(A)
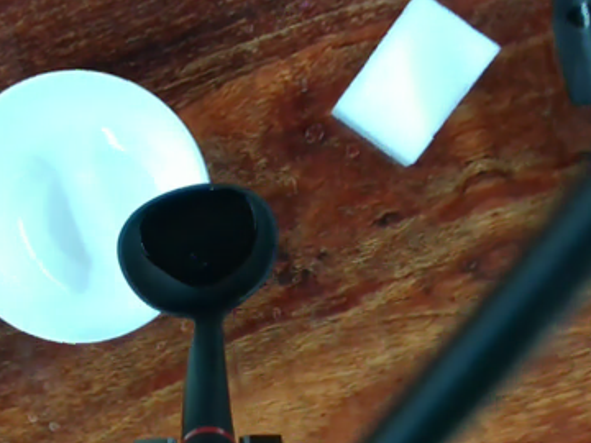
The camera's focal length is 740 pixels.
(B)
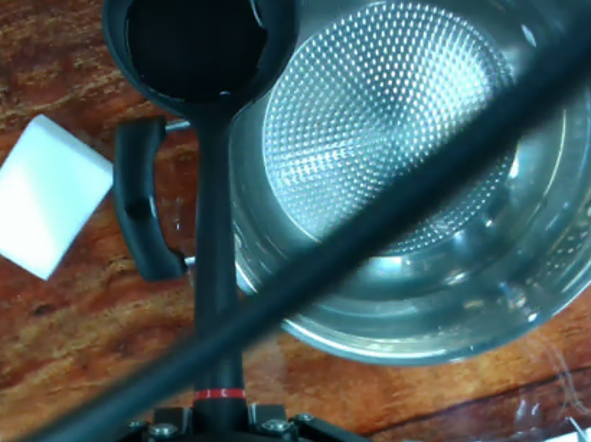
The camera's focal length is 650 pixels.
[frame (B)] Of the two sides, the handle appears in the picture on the left.
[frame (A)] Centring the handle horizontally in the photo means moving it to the left.
